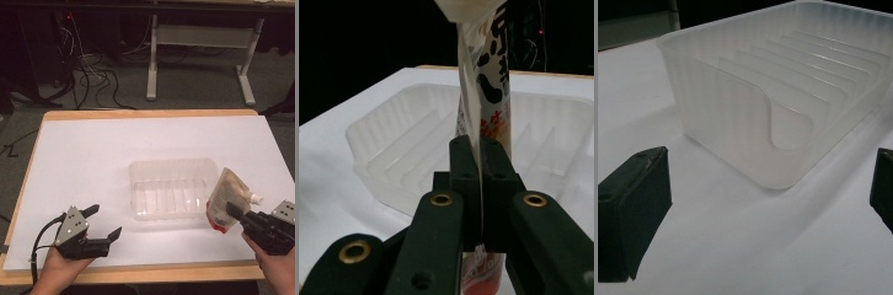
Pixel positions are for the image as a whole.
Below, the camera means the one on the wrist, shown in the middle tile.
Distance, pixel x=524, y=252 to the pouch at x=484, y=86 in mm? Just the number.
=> 57
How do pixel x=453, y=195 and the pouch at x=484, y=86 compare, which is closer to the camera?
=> pixel x=453, y=195
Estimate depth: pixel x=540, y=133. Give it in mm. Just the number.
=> 278
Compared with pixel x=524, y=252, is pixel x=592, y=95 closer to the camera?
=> nope
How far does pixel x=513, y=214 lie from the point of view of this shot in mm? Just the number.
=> 70
